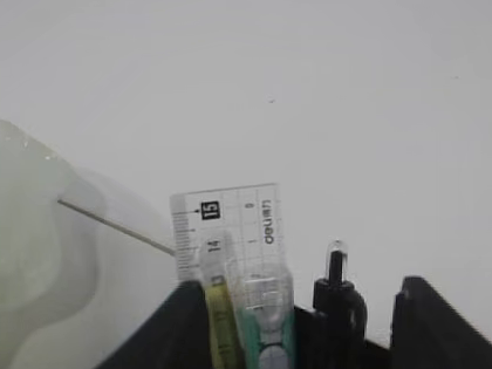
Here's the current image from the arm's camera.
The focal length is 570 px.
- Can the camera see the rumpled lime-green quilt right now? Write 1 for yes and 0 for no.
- 0
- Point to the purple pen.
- I can't find the purple pen in this picture.
